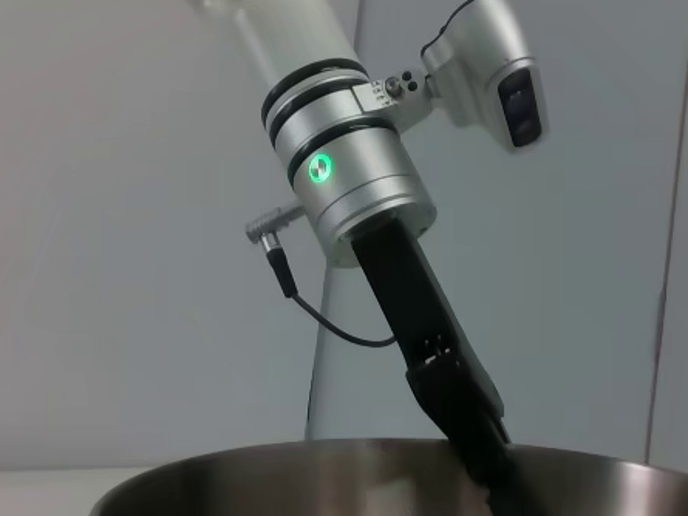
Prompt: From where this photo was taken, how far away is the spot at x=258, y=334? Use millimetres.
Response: approx. 845 millimetres

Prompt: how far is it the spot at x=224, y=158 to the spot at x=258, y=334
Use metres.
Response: approx. 0.160 metres

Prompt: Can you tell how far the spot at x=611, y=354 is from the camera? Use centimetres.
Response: approx. 70.9 centimetres

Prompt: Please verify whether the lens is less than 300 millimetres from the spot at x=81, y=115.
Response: no

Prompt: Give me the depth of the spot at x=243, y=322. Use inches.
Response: approx. 32.9 inches

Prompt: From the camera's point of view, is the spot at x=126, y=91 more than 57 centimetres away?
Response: yes

